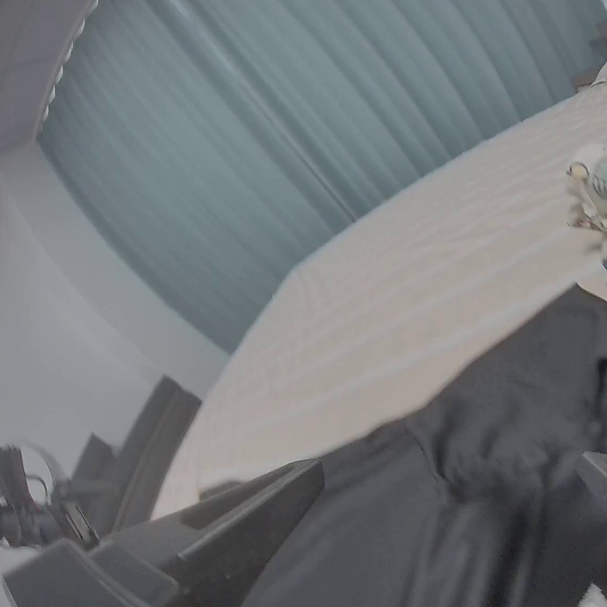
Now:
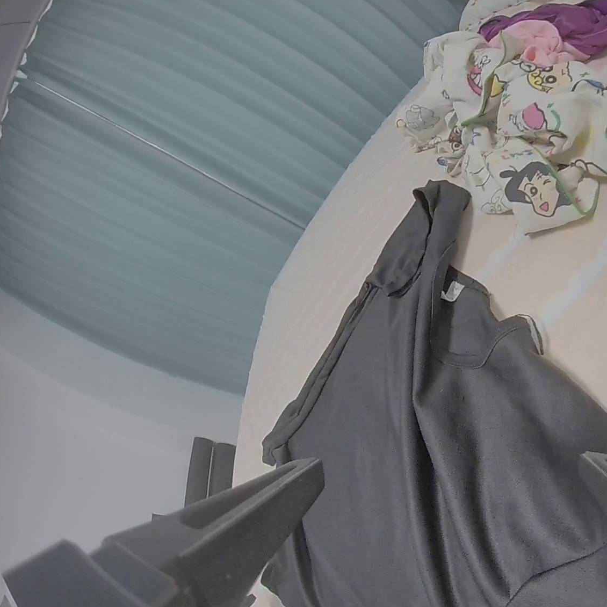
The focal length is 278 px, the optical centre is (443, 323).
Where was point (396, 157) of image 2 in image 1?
[498, 199]
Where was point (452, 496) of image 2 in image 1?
out of view
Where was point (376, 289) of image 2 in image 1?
[422, 456]
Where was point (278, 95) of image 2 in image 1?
[382, 71]
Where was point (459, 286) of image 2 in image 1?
[598, 605]
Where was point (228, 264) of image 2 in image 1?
[263, 223]
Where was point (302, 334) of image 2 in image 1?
[291, 381]
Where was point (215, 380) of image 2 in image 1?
[207, 327]
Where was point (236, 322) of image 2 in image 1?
[249, 282]
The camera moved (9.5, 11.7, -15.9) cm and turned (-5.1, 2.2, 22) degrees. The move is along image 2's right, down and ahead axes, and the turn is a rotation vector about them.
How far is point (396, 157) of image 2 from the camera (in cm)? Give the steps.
Match in image 1: (498, 199)
Lens distortion: too large to triangulate
Estimated depth ≈ 59.7 cm
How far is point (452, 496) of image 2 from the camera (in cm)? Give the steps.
Match in image 1: out of view, so can't triangulate
Estimated depth ≈ 15.9 cm
